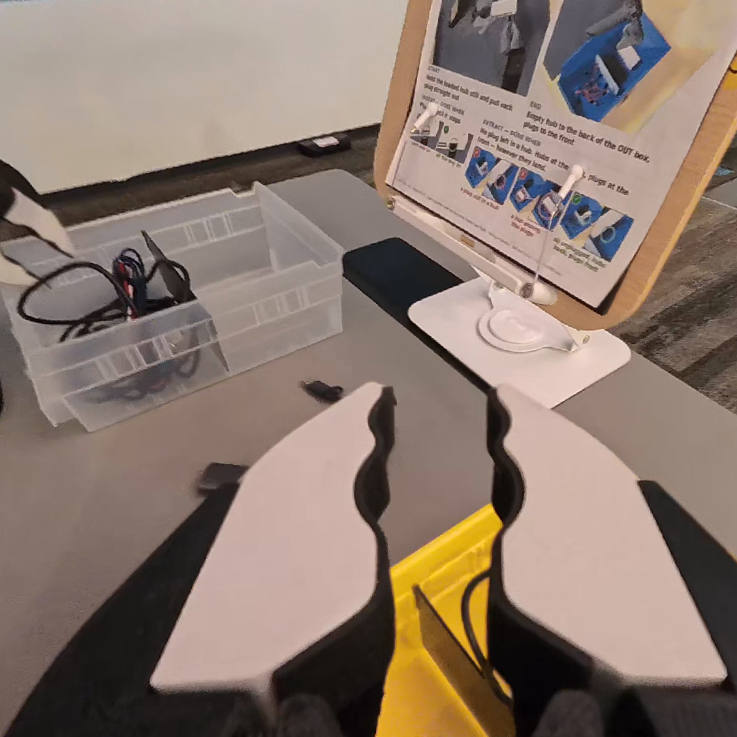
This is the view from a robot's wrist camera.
what is distance of the spot at (74, 12) to the camera
Answer in a sentence.
Answer: From where the picture was taken, the spot at (74, 12) is about 254.9 cm away.
what is distance of the stand at (461, 235) to the camera
Answer in a sentence.
Answer: From where the picture was taken, the stand at (461, 235) is about 47.8 cm away.
what is distance of the yellow bin at (431, 666) to the camera
Answer in a sentence.
Answer: From where the picture was taken, the yellow bin at (431, 666) is about 32.2 cm away.
what is distance of the spot at (354, 676) to the camera
Answer in a sentence.
Answer: From where the picture was taken, the spot at (354, 676) is about 7.0 cm away.
